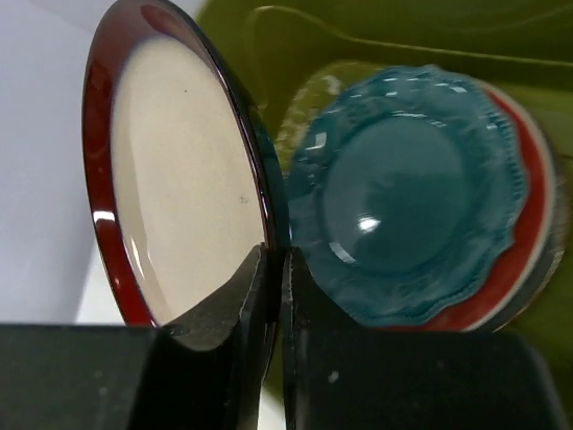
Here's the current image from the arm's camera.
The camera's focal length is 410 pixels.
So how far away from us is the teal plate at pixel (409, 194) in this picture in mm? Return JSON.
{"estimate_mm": 306}
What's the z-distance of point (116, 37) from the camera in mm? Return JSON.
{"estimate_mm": 223}
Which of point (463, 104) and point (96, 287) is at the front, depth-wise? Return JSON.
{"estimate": "point (463, 104)"}
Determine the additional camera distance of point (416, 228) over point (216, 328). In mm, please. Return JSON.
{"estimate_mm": 220}
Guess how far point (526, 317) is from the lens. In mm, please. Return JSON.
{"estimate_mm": 280}
